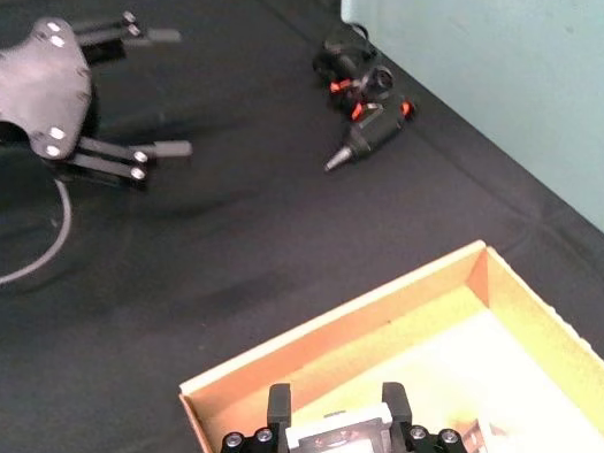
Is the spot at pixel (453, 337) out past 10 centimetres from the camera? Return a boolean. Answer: true
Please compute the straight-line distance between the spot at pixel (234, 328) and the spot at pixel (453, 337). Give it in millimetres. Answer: 138 millimetres
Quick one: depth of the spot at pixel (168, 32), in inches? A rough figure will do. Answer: 11 inches
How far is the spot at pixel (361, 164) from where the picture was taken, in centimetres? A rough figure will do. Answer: 38 centimetres
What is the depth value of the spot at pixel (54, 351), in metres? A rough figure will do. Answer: 0.26 metres
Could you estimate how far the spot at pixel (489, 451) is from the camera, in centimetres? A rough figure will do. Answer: 20 centimetres
